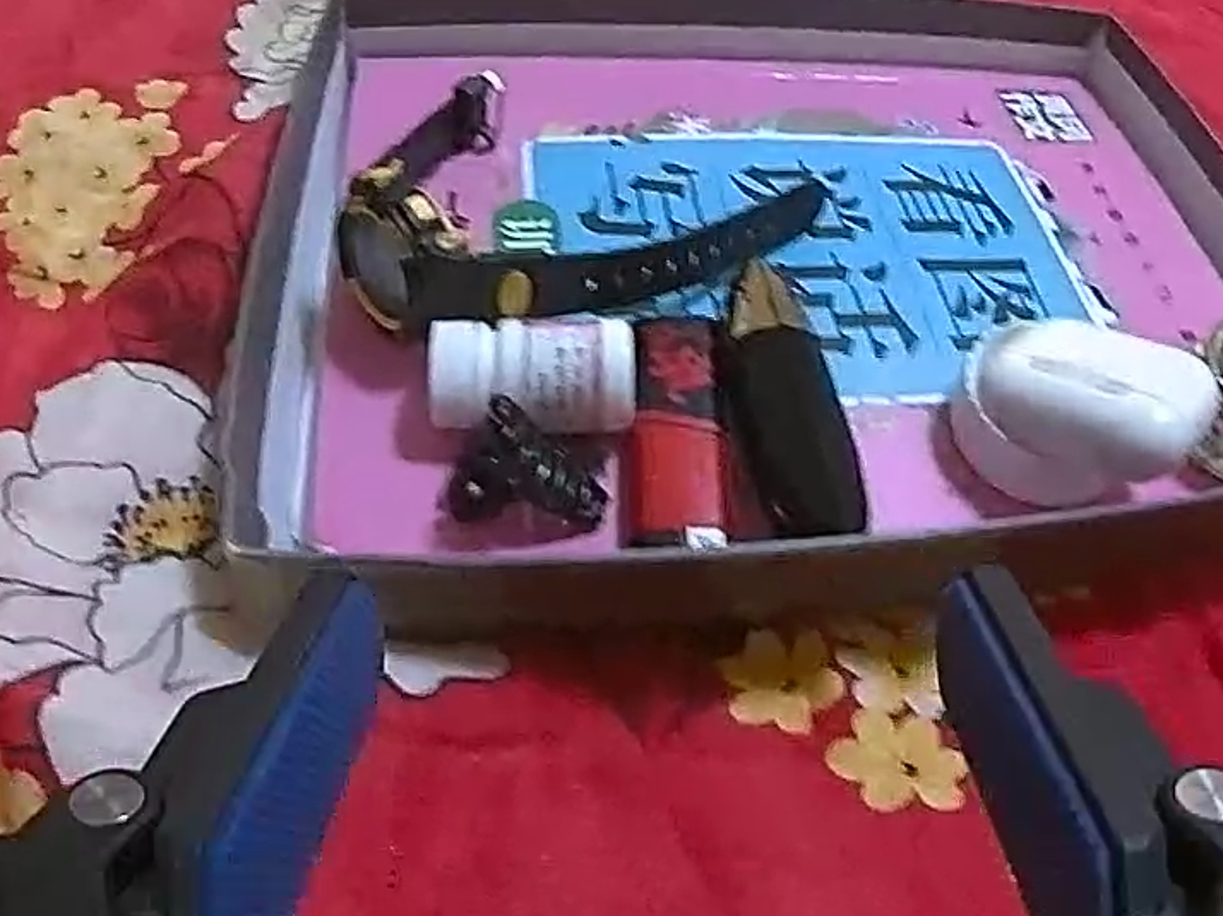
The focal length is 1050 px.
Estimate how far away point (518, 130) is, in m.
0.336
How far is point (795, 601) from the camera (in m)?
0.219
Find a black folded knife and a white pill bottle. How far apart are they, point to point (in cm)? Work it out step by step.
Black folded knife: pixel (788, 423), depth ~ 23.8 cm
White pill bottle: pixel (533, 372), depth ~ 23.5 cm
Gap across the image ~ 5.9 cm
Depth gap = 23.8 - 23.5 = 0.3 cm
Distance = sqrt(gap across the image**2 + depth gap**2) = sqrt(5.9**2 + 0.3**2) = 5.9 cm
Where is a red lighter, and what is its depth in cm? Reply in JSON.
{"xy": [675, 452], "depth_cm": 23.9}
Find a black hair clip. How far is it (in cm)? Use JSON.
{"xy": [516, 469], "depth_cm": 22.7}
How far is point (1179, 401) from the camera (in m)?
0.223
